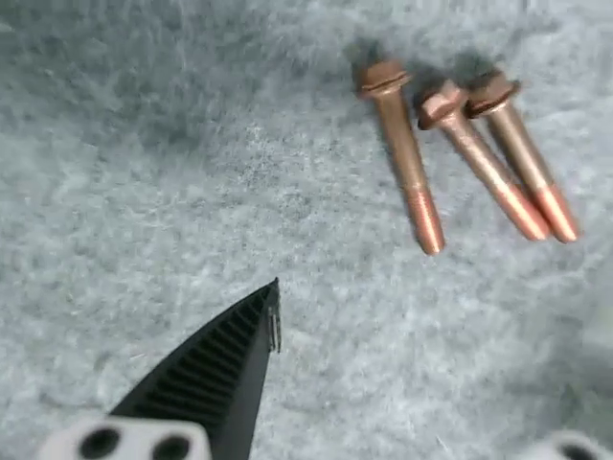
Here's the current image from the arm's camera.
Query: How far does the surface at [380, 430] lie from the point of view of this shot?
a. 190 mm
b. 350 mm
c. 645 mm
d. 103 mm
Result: a
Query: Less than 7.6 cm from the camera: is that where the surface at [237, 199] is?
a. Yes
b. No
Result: b
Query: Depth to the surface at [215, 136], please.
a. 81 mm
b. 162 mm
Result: b
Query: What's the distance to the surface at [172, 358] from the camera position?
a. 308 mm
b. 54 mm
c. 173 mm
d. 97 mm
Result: d
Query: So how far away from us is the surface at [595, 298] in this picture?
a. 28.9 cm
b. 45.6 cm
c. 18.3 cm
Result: c
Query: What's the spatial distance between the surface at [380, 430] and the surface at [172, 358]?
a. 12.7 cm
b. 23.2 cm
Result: a
